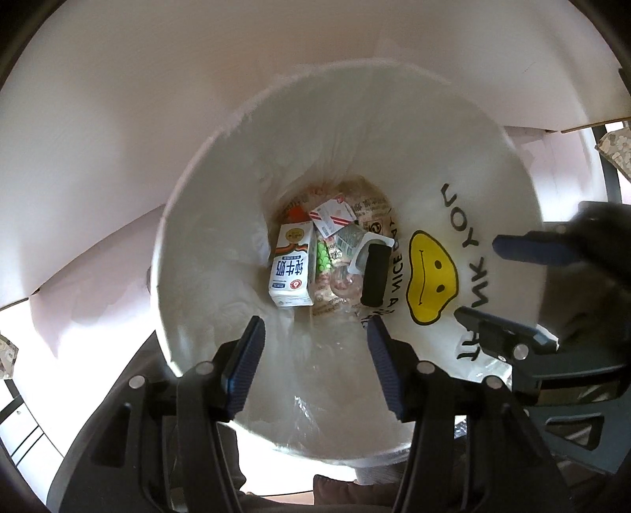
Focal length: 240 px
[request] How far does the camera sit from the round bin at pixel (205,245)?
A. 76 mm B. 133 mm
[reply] B.
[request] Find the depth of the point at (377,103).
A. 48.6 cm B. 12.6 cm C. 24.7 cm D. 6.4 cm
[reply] B.
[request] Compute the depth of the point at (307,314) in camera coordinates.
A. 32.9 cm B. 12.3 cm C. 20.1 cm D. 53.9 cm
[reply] A.
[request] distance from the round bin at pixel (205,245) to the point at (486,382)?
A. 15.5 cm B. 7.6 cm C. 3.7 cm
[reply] A.
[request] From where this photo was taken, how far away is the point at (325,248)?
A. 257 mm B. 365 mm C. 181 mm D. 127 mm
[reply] B.
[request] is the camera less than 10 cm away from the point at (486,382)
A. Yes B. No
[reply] A.
